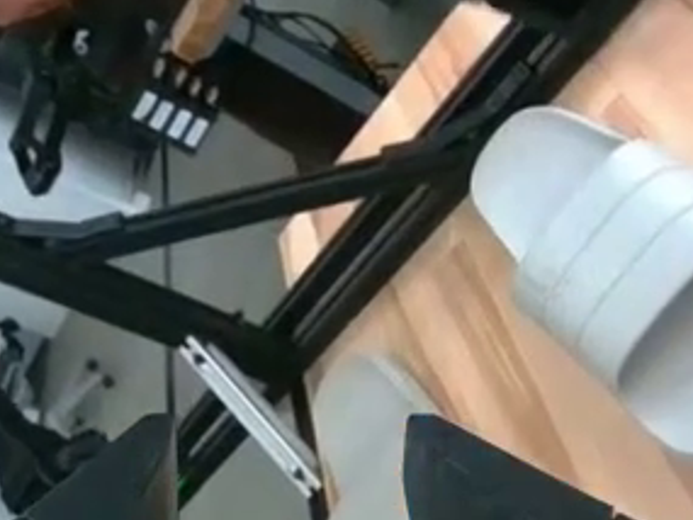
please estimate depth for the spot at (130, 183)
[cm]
436.8 centimetres

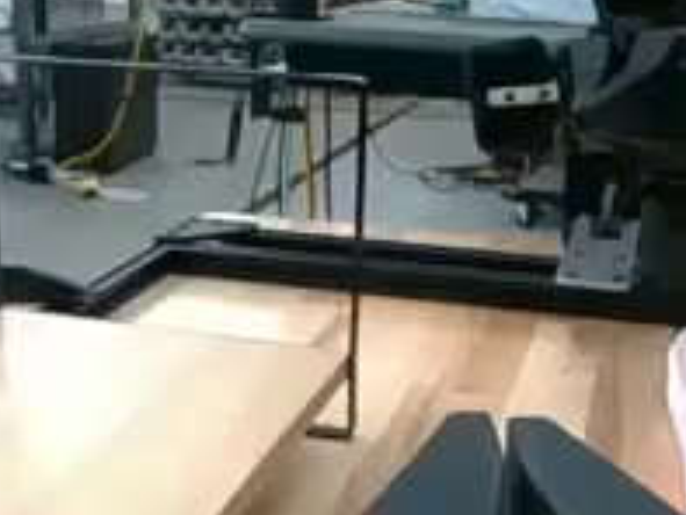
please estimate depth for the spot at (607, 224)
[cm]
75.9 centimetres

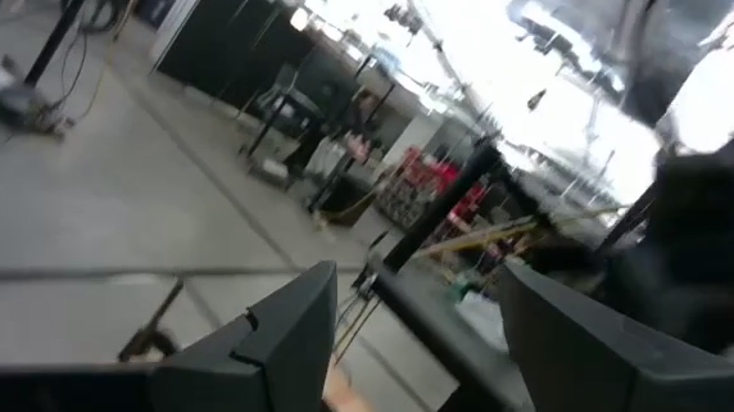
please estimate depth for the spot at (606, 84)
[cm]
351.6 centimetres

